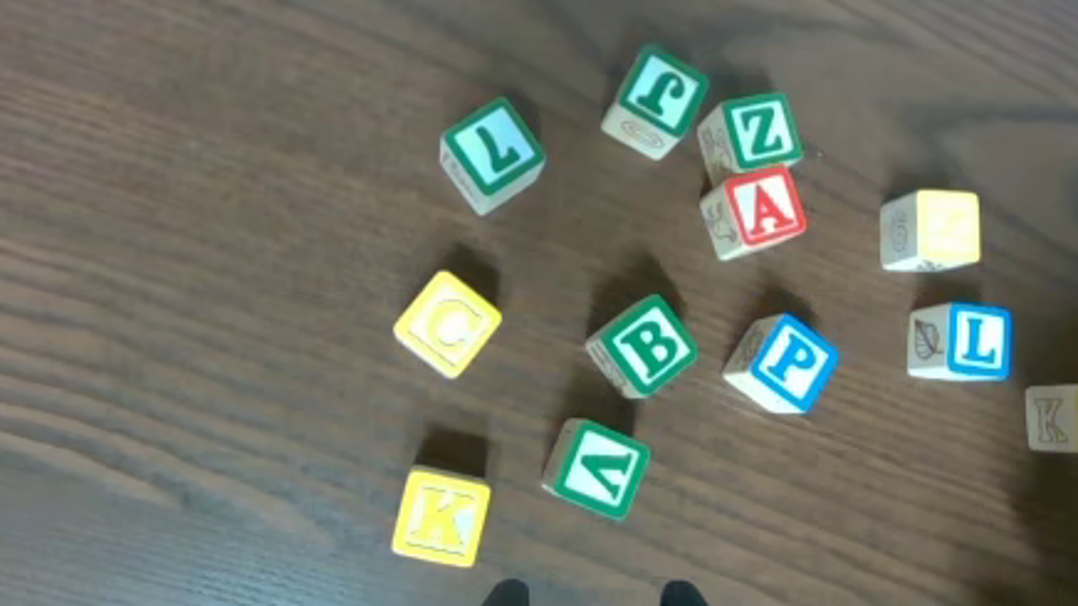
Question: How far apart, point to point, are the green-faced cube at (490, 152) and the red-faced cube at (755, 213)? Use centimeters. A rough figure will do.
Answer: 11cm

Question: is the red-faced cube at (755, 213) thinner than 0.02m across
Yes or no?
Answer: no

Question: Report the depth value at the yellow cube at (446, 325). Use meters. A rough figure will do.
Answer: 0.30m

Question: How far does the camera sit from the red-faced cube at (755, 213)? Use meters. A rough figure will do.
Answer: 0.33m

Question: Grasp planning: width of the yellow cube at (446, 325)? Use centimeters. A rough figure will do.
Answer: 3cm

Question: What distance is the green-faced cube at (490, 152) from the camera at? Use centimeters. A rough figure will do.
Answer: 31cm

